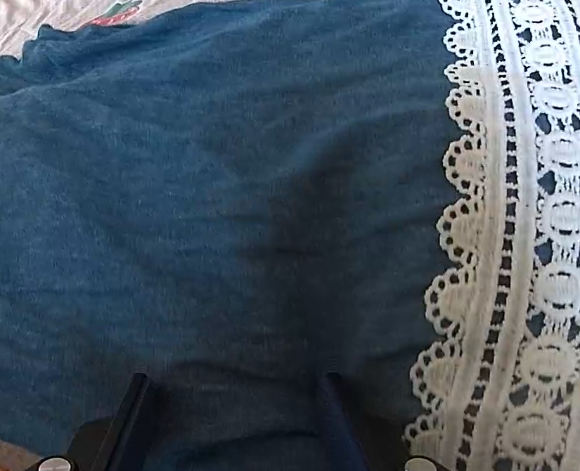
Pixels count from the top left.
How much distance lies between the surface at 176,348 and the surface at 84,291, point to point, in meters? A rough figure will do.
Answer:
0.04 meters
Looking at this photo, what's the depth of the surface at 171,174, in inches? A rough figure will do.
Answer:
5 inches
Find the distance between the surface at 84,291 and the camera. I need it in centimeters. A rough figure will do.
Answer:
12 centimeters
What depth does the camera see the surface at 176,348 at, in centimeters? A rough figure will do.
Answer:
11 centimeters
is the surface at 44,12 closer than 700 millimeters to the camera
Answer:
yes
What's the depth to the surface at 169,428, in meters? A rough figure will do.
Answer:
0.10 meters
